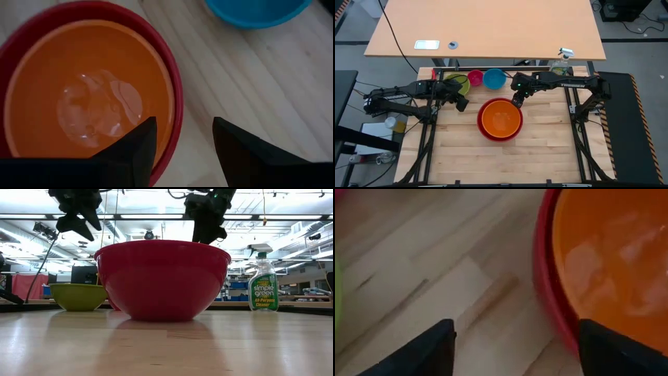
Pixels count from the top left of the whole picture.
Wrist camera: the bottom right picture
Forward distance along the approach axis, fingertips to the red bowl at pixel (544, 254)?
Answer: That'd be 14.5 centimetres.
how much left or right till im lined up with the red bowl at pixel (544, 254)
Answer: About 3.1 centimetres to the right.
